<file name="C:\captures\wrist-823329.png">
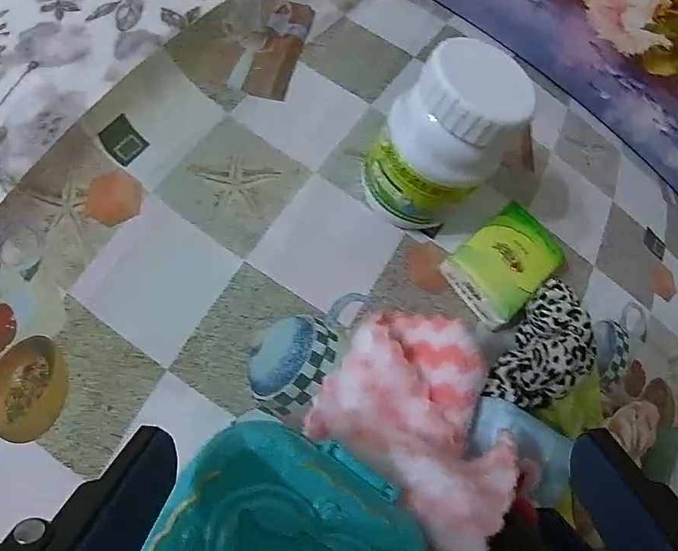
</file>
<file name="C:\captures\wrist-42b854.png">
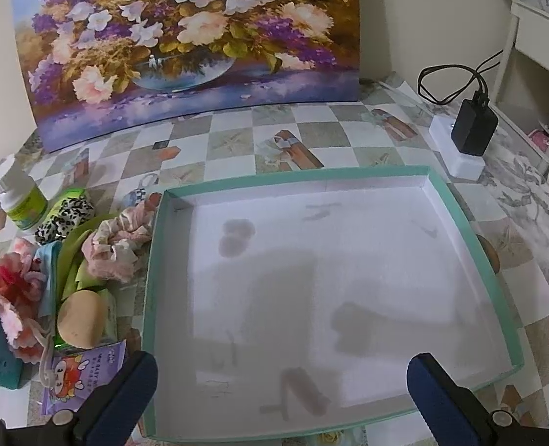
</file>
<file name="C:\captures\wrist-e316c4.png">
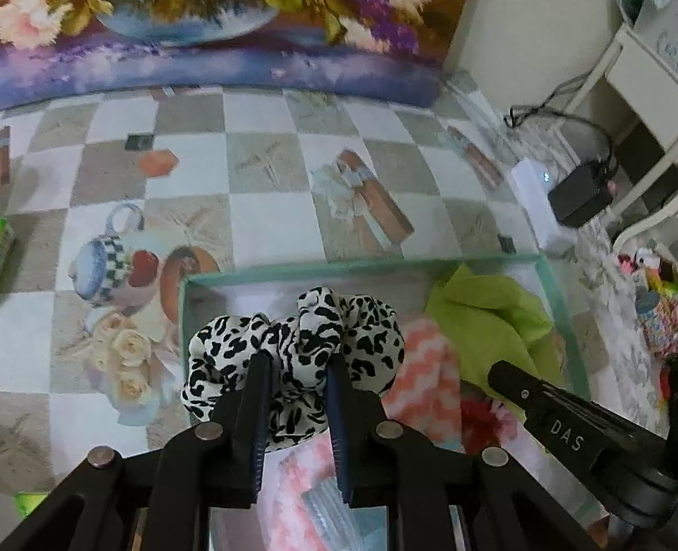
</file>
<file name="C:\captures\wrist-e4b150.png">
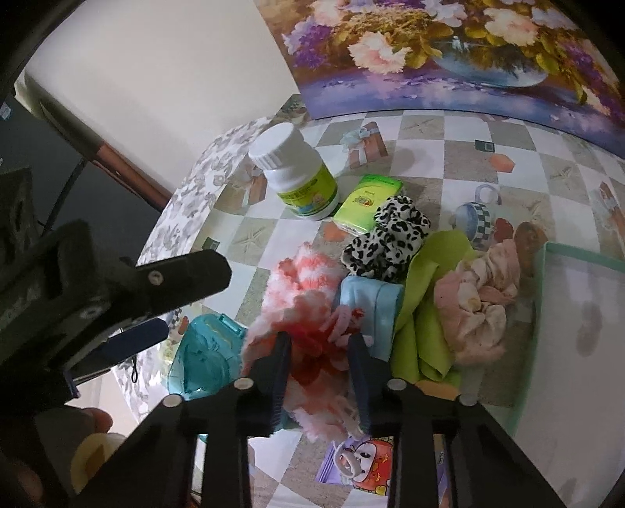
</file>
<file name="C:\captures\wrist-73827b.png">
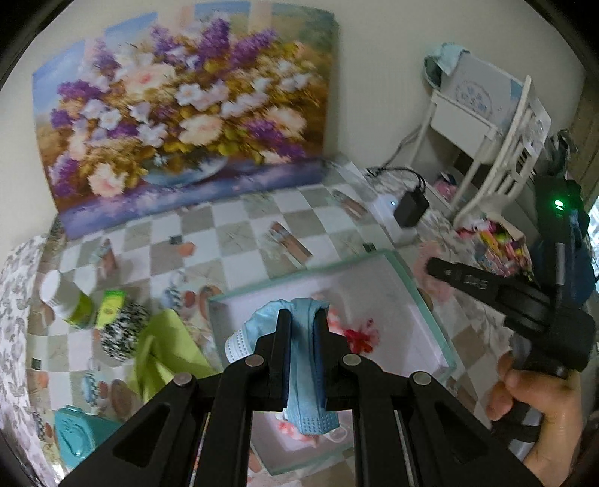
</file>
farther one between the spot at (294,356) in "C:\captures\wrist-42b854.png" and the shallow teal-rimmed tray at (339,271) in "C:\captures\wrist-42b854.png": The shallow teal-rimmed tray at (339,271) in "C:\captures\wrist-42b854.png".
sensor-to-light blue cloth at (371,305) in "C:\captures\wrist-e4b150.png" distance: 0.140 m.
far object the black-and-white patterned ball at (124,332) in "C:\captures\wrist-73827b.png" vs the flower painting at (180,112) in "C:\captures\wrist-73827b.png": The flower painting.
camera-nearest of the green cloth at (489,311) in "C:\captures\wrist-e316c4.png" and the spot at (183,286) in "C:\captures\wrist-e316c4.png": The spot at (183,286) in "C:\captures\wrist-e316c4.png".
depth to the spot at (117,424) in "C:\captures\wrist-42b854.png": 0.065 m.
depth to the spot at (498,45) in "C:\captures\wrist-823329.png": 0.351 m.
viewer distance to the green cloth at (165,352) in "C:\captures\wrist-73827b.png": 0.249 m.
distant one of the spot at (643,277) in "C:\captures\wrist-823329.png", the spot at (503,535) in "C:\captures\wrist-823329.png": The spot at (643,277) in "C:\captures\wrist-823329.png".
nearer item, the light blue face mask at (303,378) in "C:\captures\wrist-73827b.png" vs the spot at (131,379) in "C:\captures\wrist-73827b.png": The light blue face mask at (303,378) in "C:\captures\wrist-73827b.png".
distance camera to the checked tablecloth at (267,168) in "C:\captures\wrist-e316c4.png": 0.258 m.
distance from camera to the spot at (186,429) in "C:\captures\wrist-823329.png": 0.199 m.
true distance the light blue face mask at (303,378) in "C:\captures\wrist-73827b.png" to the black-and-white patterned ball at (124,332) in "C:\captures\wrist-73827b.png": 0.244 m.
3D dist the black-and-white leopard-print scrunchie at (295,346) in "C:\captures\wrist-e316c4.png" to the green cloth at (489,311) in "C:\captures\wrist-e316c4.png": 0.153 m.
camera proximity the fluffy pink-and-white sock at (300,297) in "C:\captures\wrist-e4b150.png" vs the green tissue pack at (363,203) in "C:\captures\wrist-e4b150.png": The fluffy pink-and-white sock.
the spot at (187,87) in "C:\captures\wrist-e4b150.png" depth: 0.437 m.
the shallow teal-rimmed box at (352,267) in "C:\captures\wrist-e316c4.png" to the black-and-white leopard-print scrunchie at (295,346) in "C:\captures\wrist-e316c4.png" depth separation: 0.096 m.
